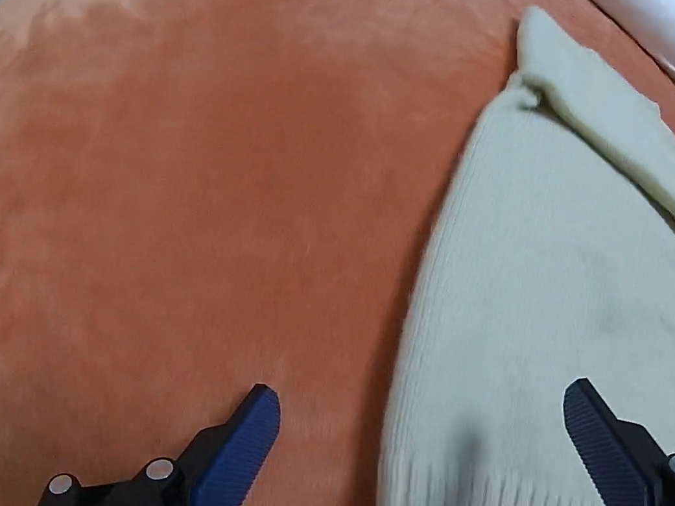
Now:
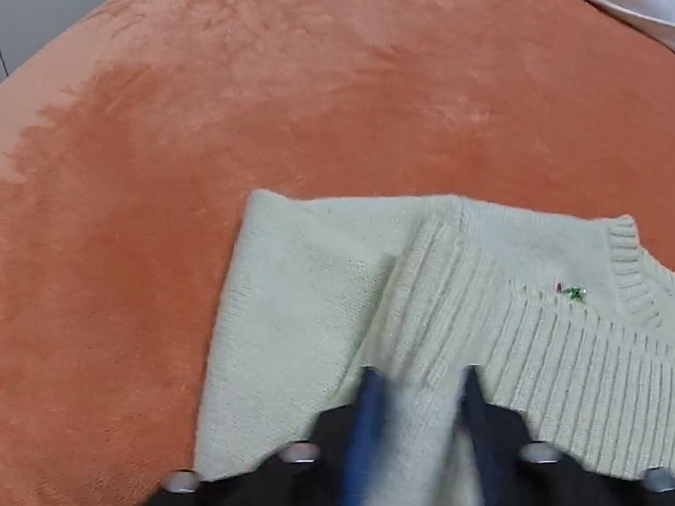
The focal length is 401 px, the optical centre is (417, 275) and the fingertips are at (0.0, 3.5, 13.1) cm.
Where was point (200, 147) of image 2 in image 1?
[344, 58]
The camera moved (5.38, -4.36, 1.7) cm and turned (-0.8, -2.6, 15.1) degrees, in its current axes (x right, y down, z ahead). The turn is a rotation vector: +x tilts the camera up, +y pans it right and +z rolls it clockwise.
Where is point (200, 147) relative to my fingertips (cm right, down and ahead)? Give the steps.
In image 1: (344, 58)
Lens distortion: too large to triangulate
Estimated depth: about 18.5 cm
Right of the camera: about -11.7 cm
Down from the camera: about -6.9 cm
From the fingertips = (right, down, depth) - fingertips = (-11.7, -6.9, 18.5) - (0.0, 3.5, 13.1) = (-11.7, -10.4, 5.4) cm
Would closing now pinch that exact spot? no
